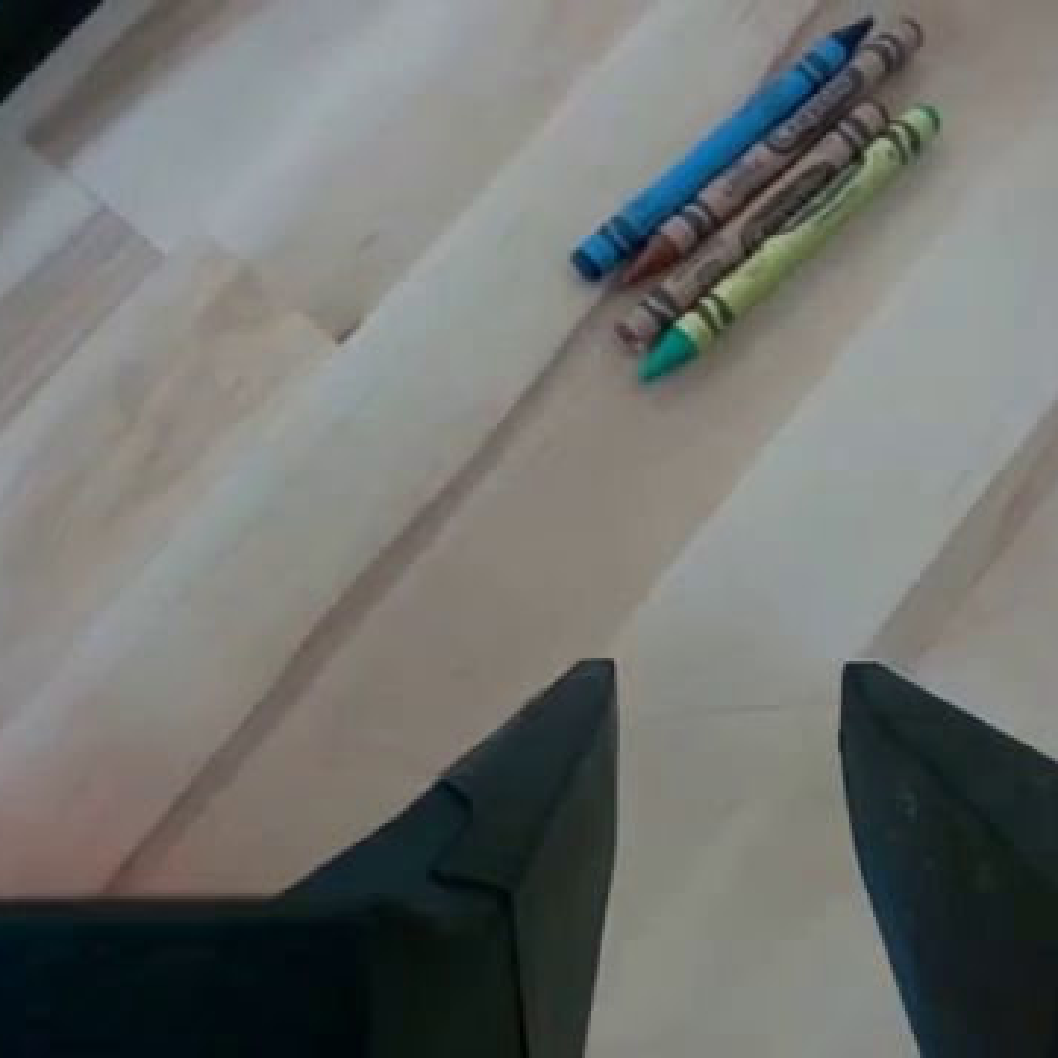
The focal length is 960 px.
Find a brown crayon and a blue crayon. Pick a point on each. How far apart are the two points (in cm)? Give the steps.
Brown crayon: pixel (830, 157), depth ≈ 21.5 cm
Blue crayon: pixel (786, 92), depth ≈ 21.6 cm
Offset in the image plane ≈ 1.8 cm
Depth offset = 21.6 − 21.5 = 0.1 cm
Straight-line distance = √(offset in the image plane² + depth offset²) = √(1.8² + 0.1²) = 1.8 cm
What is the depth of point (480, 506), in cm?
20.8
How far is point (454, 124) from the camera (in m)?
0.219
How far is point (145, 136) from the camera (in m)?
0.215
